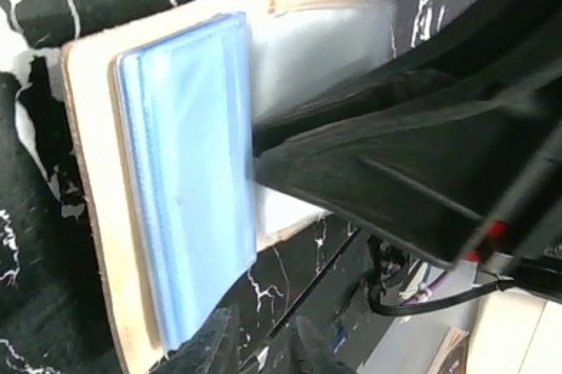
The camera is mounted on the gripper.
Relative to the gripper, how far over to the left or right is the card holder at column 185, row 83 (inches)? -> 0.9 inches left.
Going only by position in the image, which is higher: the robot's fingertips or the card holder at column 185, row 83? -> The card holder at column 185, row 83.
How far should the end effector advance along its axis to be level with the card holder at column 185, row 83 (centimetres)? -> 6.0 centimetres.
